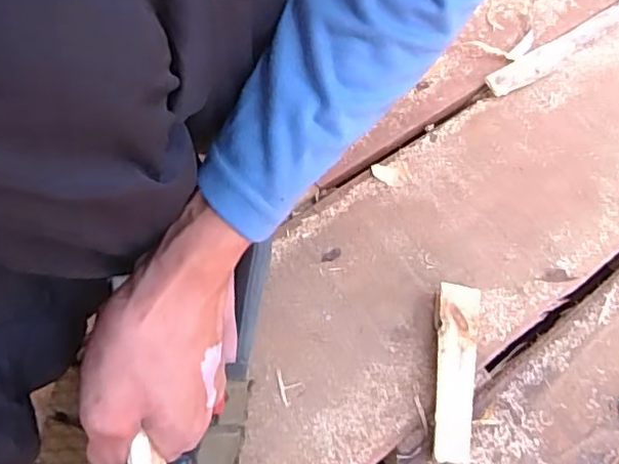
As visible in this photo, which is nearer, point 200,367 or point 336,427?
point 200,367

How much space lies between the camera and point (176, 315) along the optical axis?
0.958 ft

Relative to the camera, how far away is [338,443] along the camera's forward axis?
42.5 centimetres

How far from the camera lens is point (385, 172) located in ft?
1.704

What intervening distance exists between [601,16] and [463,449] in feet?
1.538

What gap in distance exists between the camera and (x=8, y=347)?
0.303 meters

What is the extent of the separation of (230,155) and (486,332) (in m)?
0.265

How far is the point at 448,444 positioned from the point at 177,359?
0.195 metres

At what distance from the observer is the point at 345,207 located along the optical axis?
50.9 centimetres

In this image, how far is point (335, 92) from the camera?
10.79 inches

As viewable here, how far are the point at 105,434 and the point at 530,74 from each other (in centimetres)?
47.4

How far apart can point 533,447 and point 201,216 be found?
0.925 feet

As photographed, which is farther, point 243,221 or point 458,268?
point 458,268

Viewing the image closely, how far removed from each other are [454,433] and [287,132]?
237 mm

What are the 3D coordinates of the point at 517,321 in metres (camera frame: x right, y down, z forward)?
(0.161, 0.068, 0.458)

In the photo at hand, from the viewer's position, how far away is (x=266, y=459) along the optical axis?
42.0cm

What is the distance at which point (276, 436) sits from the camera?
0.426 metres

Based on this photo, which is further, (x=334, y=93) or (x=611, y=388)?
(x=611, y=388)

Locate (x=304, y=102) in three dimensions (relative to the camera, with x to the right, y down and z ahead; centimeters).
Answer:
(-0.2, -6.0, 27.5)

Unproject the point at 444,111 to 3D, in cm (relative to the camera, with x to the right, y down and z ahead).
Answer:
(13.0, -11.6, 55.5)

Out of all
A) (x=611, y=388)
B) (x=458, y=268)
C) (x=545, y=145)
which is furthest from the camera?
(x=545, y=145)

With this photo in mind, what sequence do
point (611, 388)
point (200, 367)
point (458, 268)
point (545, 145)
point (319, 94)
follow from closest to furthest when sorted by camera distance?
point (319, 94), point (200, 367), point (611, 388), point (458, 268), point (545, 145)

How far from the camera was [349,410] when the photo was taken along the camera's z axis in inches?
17.04
